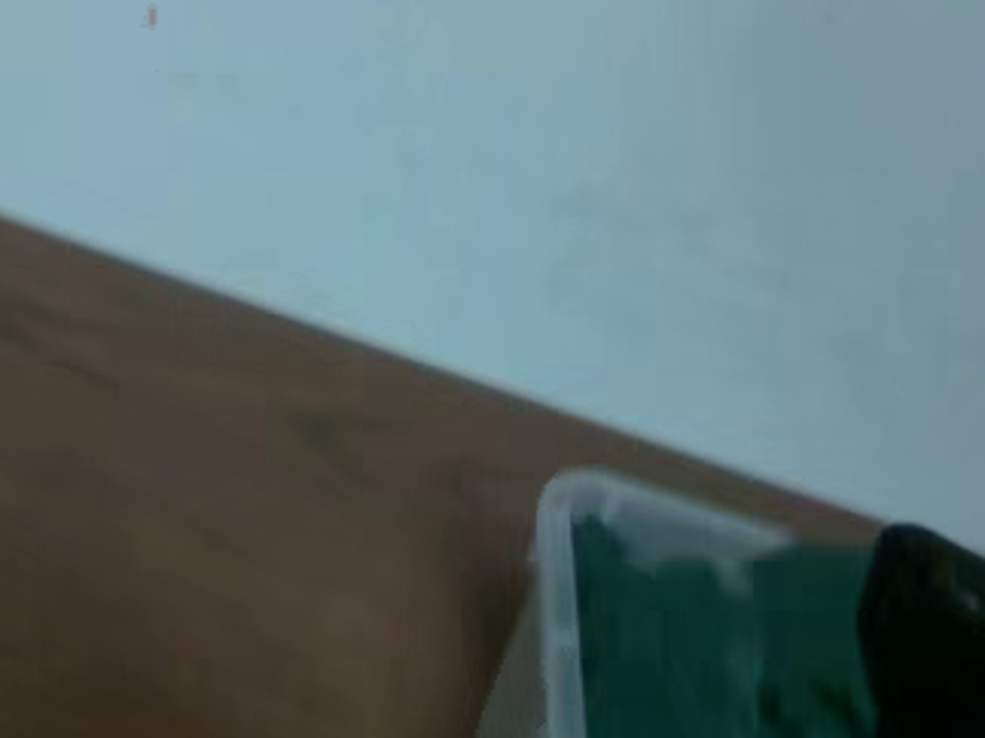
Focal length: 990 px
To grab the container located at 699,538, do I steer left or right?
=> right
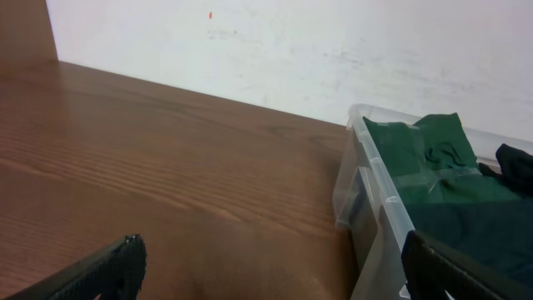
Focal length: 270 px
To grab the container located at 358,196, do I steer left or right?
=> right
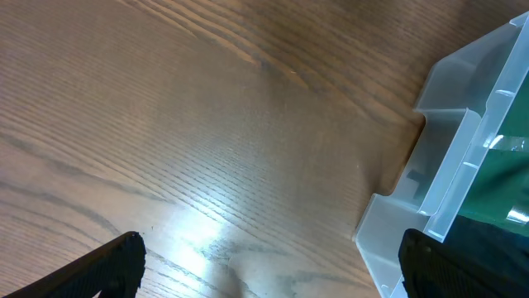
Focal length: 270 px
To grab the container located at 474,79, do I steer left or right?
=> right
